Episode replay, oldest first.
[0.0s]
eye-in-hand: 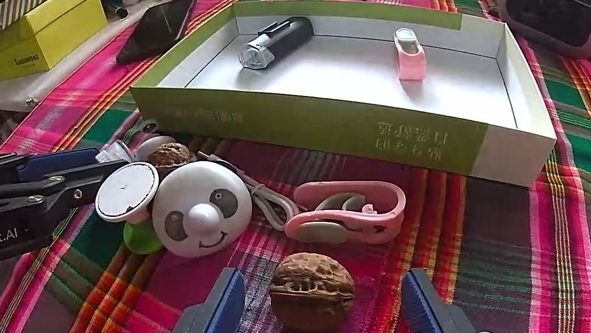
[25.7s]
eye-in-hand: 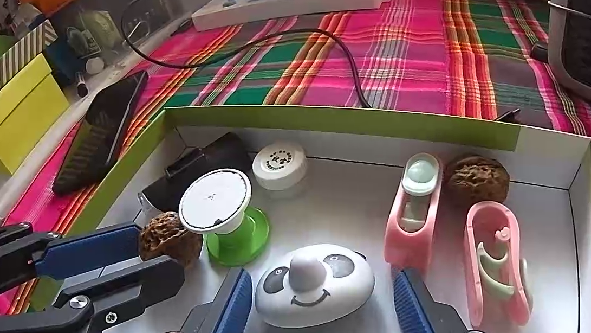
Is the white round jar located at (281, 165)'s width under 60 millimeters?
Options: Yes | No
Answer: Yes
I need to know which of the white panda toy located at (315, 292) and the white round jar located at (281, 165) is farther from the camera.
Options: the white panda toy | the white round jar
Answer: the white round jar
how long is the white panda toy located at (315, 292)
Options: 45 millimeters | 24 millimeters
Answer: 45 millimeters
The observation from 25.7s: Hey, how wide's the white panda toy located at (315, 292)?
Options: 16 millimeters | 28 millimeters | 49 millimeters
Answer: 28 millimeters
